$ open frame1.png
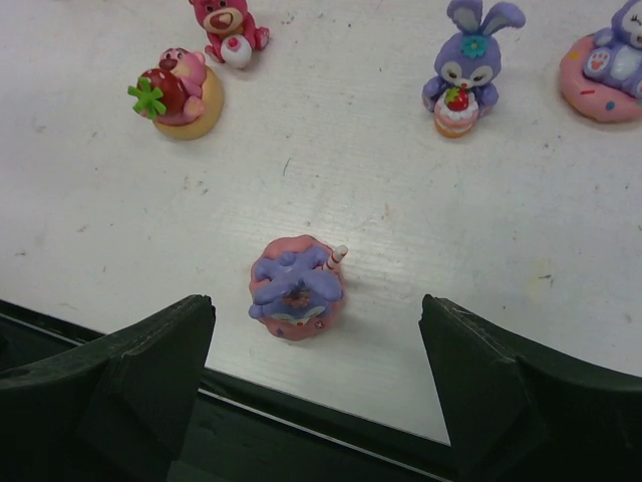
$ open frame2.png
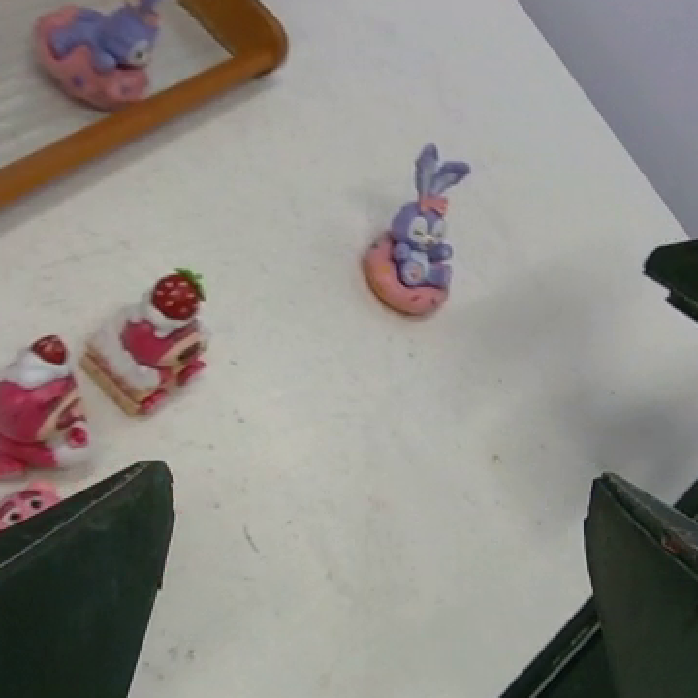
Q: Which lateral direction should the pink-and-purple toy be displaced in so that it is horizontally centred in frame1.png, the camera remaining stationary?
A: Left
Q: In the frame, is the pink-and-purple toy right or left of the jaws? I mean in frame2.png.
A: Left
